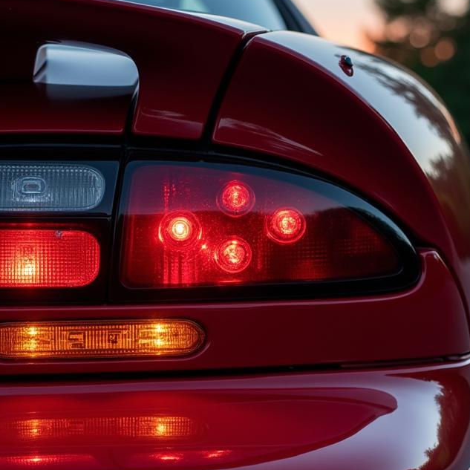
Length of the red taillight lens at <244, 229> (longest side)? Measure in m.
~0.28 metres
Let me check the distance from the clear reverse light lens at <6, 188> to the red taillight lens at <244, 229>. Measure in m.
~0.25 metres
